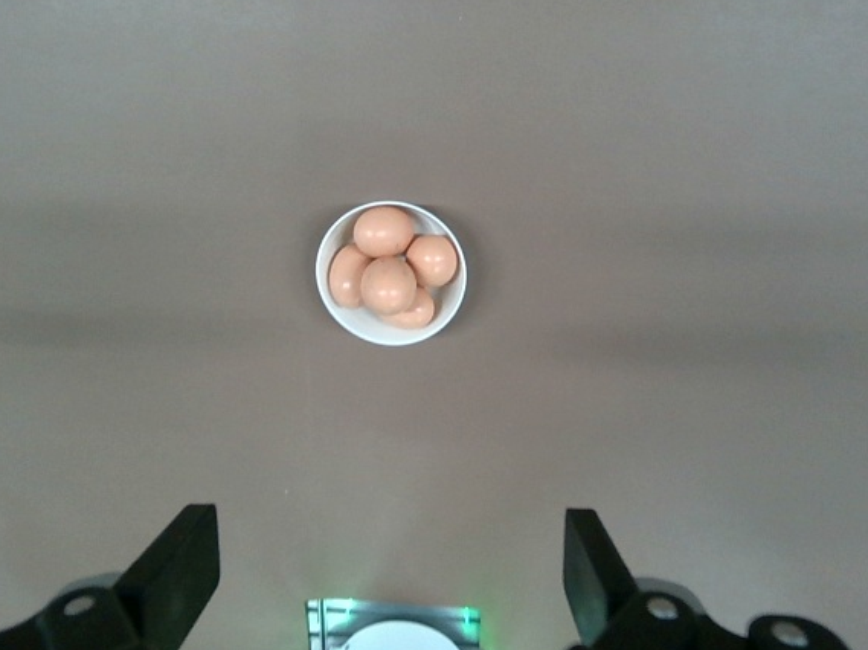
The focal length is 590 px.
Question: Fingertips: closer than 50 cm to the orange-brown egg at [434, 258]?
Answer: yes

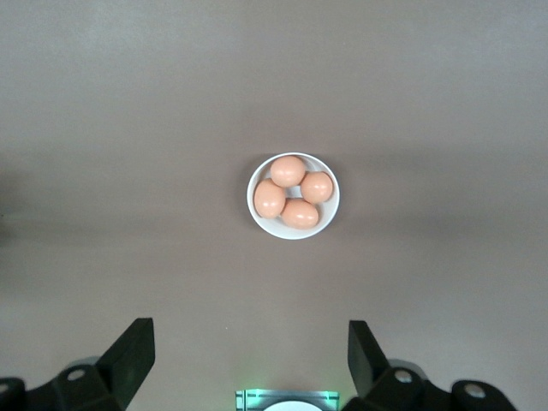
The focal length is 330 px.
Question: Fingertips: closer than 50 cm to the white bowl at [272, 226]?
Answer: yes

